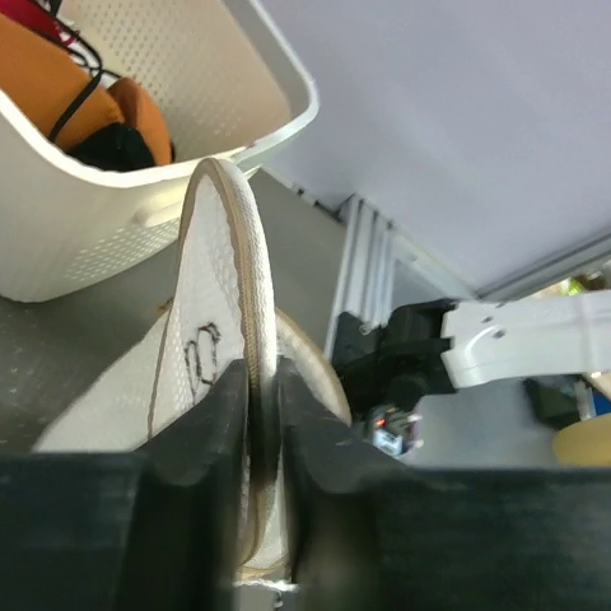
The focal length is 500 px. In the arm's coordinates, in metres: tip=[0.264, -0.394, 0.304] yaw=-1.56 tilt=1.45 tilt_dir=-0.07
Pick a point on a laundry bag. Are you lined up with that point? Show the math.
Laundry bag: pixel (220, 318)
Where the gripper would land if lowered vertically: (54, 509)
Gap right in the image ≈ -0.013 m (as if seen from straight overhead; perspective puts the point's pixel right of the landing spot)
Gap up in the image ≈ 0.014 m
Image right, in the arm's axes = (cos(yaw), sin(yaw)) = (cos(-1.56), sin(-1.56)) = (0.011, -1.000)
Image up, in the arm's axes = (-sin(yaw), cos(yaw)) = (1.000, 0.011)
Move = gap right × image right + gap up × image up = -0.013 × (0.011, -1.000) + 0.014 × (1.000, 0.011) = (0.014, 0.013) m
Goal = tip + move = (0.264, -0.394) + (0.014, 0.013) = (0.278, -0.381) m
Length of the move = √(0.014² + 0.013²) = 0.019 m
Lined up (within 0.02 m)? 0.019 < 0.02, so yes
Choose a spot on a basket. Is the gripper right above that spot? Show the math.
Basket: pixel (45, 225)
Where the gripper would land if lowered vertically: (54, 509)
Gap right in the image ≈ -0.064 m
Gap up in the image ≈ 0.135 m
Image right, in the arm's axes = (cos(yaw), sin(yaw)) = (cos(-1.56), sin(-1.56)) = (0.011, -1.000)
Image up, in the arm's axes = (-sin(yaw), cos(yaw)) = (1.000, 0.011)
Move = gap right × image right + gap up × image up = -0.064 × (0.011, -1.000) + 0.135 × (1.000, 0.011) = (0.134, 0.065) m
Goal = tip + move = (0.264, -0.394) + (0.134, 0.065) = (0.398, -0.329) m
Length of the move = √(0.134² + 0.065²) = 0.149 m
Lined up (within 0.02 m)? 0.149 ≥ 0.02, so no
